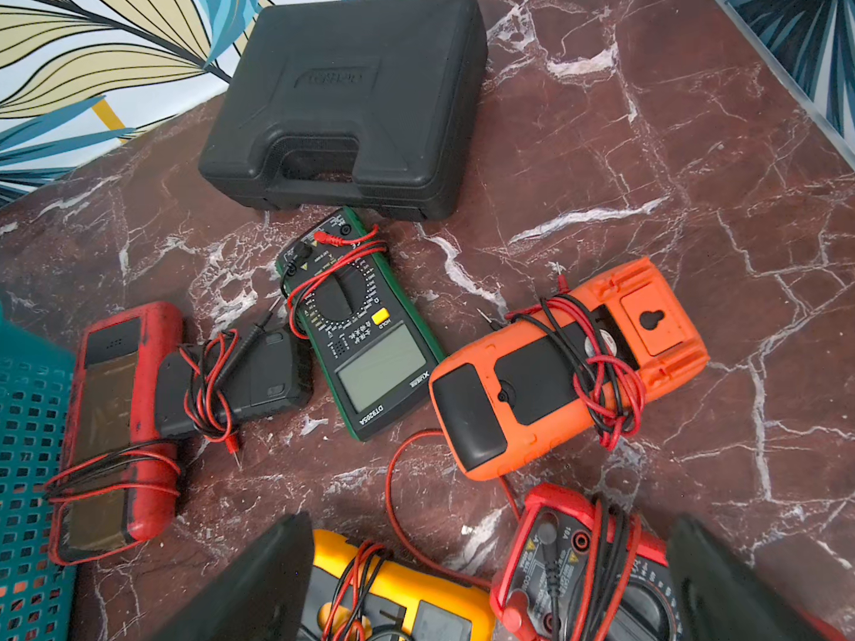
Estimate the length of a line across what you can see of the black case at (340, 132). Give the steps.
Actual size ≈ 18.5 cm
Edges: (335, 204), (351, 0)
Size in the image = √((351 − 335)² + (204 − 0)²) = 205 px
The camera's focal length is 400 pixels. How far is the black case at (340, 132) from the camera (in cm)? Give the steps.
Distance = focal length × actual size / size in the image = 400 × 18.5 / 205 = 36.1 cm
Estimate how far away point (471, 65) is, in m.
0.34
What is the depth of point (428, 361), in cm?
29.3
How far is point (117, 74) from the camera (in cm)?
45.5
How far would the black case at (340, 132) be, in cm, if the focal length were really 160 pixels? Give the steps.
Distance = focal length × actual size / size in the image = 160 × 18.5 / 205 = 14.4 cm
